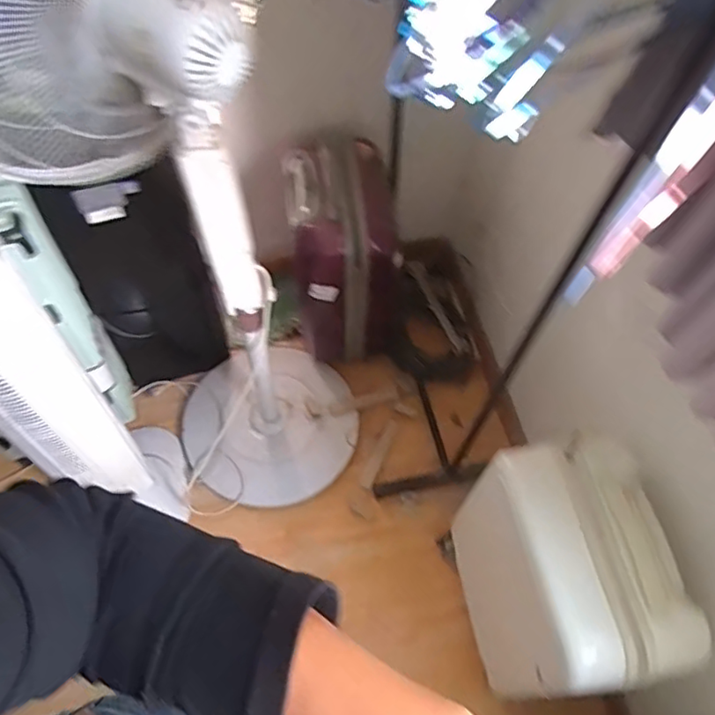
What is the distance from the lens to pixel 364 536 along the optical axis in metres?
1.320

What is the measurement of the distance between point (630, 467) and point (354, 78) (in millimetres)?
847

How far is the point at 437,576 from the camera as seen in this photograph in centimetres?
127.4

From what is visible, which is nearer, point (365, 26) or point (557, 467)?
point (557, 467)

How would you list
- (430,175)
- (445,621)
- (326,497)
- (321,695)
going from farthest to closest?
(430,175), (326,497), (445,621), (321,695)

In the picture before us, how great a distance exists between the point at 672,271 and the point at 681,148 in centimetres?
30.1

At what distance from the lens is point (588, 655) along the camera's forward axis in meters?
0.783

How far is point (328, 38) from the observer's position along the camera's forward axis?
3.443 feet

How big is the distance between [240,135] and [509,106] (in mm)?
823

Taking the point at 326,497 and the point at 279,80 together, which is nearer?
the point at 279,80

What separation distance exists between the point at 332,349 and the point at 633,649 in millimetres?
889

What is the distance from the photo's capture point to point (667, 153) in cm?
38.4

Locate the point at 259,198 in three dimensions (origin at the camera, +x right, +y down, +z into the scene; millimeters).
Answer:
(-222, -360, 1335)

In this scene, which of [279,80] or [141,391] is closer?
[279,80]

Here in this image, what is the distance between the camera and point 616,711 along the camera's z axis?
3.427 feet

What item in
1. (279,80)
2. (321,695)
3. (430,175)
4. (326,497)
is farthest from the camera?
(430,175)

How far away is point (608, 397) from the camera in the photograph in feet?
3.201

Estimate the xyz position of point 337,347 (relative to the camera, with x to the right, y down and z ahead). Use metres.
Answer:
(-0.048, -0.025, 1.435)

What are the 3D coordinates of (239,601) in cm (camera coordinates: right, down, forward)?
(-5.0, 10.3, 24.9)

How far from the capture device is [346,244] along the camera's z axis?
3.814 ft

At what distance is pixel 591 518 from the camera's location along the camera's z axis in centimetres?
82.1

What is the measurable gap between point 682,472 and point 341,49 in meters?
0.904

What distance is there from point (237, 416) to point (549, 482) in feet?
2.499
